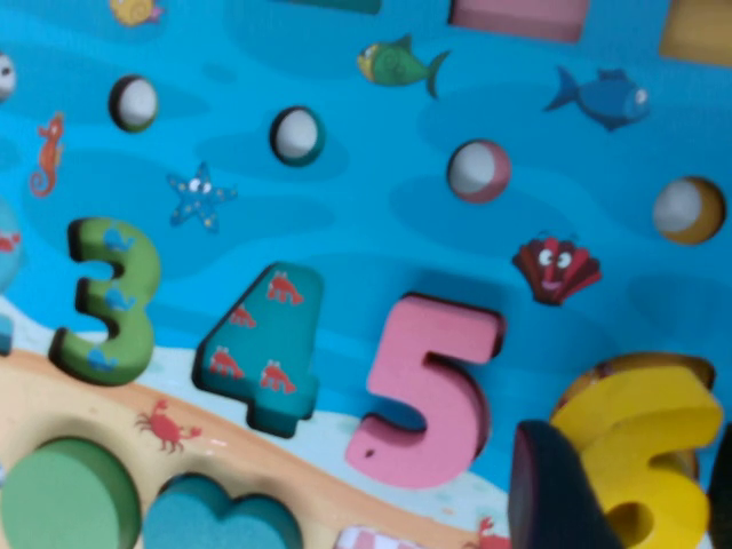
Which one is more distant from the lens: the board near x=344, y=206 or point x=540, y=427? the board near x=344, y=206
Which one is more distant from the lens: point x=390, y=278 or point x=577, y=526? point x=390, y=278
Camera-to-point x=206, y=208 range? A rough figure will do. 150mm
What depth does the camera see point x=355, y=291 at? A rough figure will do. 143mm
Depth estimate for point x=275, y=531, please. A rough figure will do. 148mm
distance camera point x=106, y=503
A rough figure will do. 158mm
